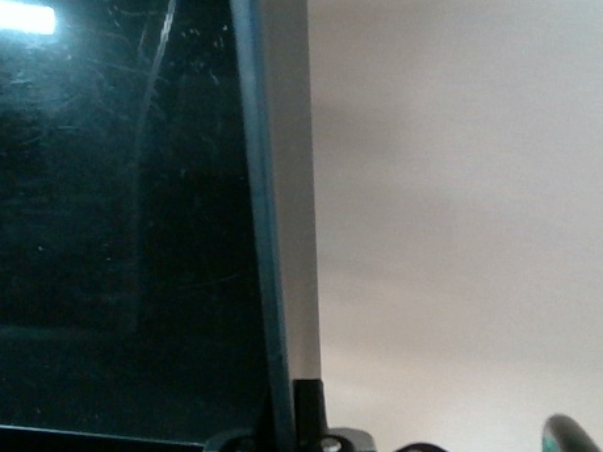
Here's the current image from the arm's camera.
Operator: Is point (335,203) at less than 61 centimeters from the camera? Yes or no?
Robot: yes
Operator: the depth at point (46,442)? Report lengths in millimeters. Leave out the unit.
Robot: 231
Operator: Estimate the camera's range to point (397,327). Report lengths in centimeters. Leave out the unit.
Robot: 40.1
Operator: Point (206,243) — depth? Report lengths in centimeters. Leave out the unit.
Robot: 19.3
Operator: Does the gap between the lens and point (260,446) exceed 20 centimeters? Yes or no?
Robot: no
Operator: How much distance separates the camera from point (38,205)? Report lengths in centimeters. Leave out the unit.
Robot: 19.6
